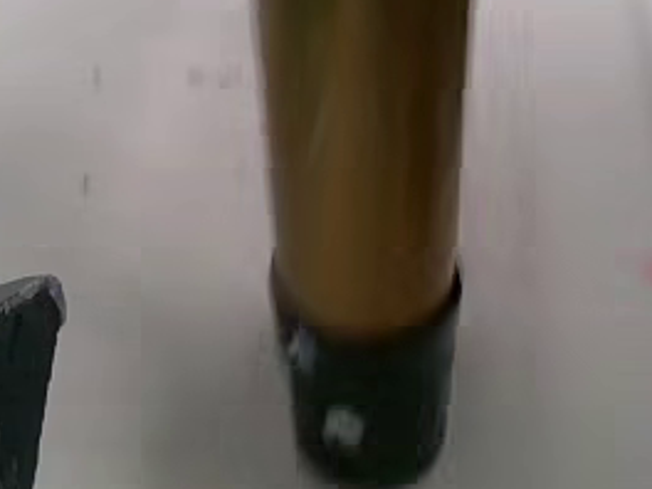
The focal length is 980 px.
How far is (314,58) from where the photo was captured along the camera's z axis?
11.1cm

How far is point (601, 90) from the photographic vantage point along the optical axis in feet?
0.879

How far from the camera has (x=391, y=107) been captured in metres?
0.115

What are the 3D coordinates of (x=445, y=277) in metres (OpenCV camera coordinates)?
(0.017, 0.005, 0.142)

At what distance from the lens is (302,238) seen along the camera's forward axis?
0.433 ft

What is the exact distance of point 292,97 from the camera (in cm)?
11.7

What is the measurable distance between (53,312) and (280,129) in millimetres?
37

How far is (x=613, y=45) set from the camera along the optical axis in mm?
284

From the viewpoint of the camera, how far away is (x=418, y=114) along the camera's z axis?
117 mm

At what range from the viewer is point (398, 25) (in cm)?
10.7

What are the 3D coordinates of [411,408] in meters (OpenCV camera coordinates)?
(0.013, 0.025, 0.151)

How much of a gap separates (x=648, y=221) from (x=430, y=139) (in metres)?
0.126

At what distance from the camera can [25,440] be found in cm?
9.0

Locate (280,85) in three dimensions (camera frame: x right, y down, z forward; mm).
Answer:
(-5, -19, 117)
